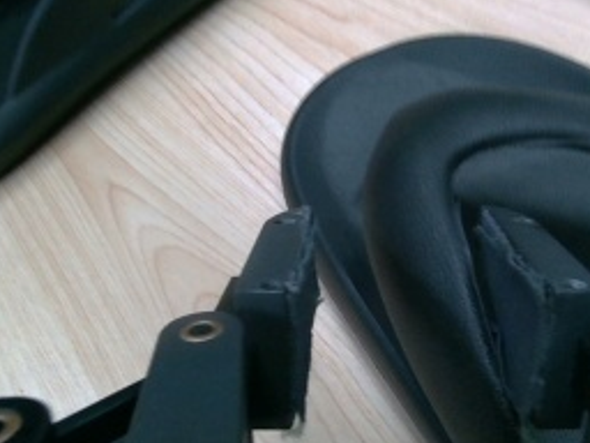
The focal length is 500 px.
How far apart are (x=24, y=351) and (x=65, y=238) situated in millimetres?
48

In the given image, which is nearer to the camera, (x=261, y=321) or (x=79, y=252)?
(x=261, y=321)

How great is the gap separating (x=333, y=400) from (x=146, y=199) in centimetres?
11.8

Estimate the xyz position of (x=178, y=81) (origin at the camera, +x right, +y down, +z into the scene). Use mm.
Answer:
(-55, -67, 250)

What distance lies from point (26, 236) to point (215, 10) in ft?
0.472

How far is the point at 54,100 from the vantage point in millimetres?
245

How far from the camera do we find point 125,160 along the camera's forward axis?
23.5cm

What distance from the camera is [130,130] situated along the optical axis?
0.801 feet

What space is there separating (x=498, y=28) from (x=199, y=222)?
14.5cm

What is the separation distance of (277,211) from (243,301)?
4.75 inches

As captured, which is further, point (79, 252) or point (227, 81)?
point (227, 81)

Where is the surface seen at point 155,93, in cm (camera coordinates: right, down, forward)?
(-6.6, -6.2, 25.1)

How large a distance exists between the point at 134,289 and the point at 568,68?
177mm

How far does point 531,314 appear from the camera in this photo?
0.233ft

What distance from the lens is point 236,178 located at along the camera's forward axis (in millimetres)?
207

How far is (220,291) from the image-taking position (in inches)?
7.22

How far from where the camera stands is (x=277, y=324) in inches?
2.85

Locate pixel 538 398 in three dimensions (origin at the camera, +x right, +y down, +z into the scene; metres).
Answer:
(0.037, 0.027, 0.072)

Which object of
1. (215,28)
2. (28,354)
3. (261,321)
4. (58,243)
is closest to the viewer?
(261,321)

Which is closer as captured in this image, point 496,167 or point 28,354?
point 496,167

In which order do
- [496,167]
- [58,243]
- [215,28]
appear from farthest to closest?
[215,28], [58,243], [496,167]

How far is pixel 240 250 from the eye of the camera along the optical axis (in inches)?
7.45

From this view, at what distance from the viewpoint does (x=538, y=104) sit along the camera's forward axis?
141mm
